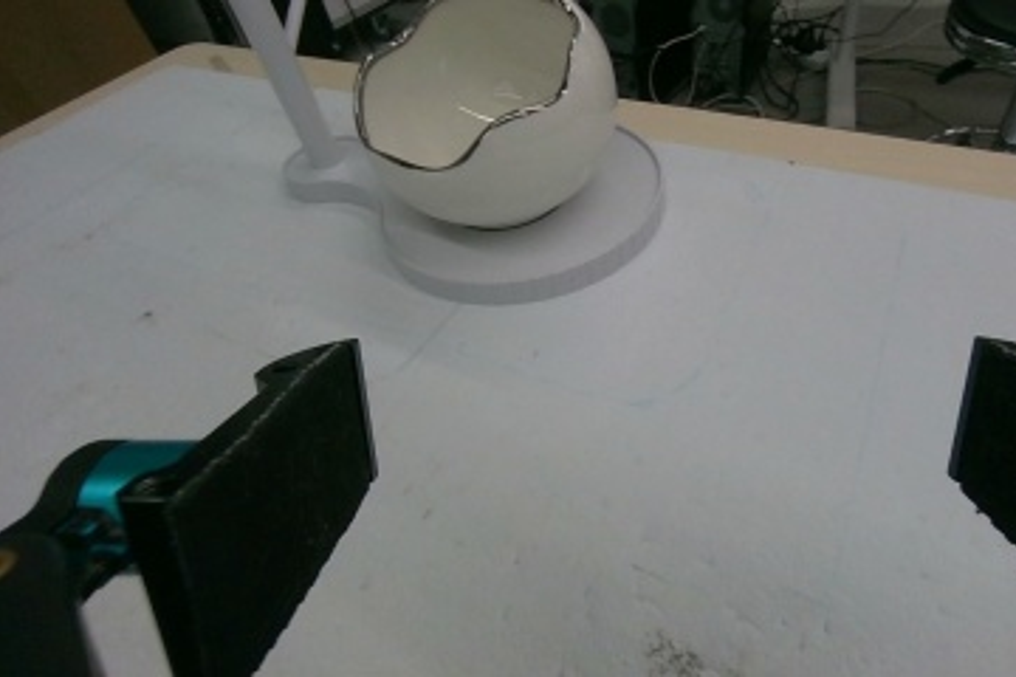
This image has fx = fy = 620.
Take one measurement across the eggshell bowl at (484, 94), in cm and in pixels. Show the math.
Physical size ≈ 13.2 cm
Edge pixels: (357, 114), (613, 114)
Size in the image = 613 - 357 = 256 px
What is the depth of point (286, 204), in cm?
40.0
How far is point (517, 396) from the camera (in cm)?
27.5
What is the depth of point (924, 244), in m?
0.314
